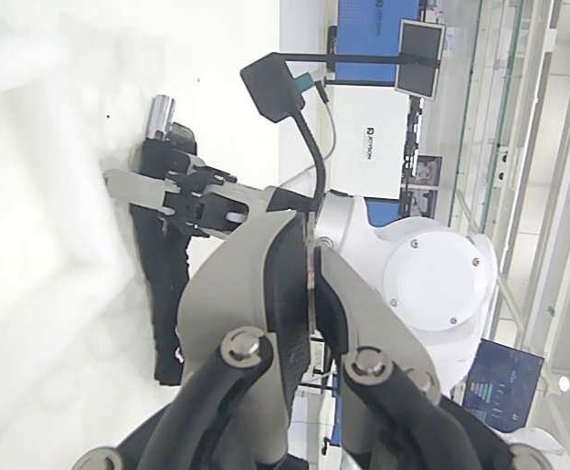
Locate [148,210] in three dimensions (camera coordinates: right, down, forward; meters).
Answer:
(-0.118, -0.021, 0.384)

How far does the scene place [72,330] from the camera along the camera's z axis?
1.065ft

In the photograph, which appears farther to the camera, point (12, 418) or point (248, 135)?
point (248, 135)

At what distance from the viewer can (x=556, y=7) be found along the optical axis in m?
4.395

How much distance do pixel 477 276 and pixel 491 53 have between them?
211.02 inches

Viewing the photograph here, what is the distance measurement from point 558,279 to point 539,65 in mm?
2522

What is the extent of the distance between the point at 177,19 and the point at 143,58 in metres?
0.077

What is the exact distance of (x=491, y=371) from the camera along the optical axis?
5124mm

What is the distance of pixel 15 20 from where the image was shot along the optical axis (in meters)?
0.252

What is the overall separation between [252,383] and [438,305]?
247mm

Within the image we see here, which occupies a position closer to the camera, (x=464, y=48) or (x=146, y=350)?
(x=146, y=350)

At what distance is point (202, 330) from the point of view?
106mm

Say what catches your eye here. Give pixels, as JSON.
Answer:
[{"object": "thin key", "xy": [312, 293]}]

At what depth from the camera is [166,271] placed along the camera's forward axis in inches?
16.48

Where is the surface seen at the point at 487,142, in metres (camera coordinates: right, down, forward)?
(2.418, -1.103, 5.093)

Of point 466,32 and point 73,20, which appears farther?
point 466,32

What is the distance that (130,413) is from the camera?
420 millimetres

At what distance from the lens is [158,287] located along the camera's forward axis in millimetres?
422
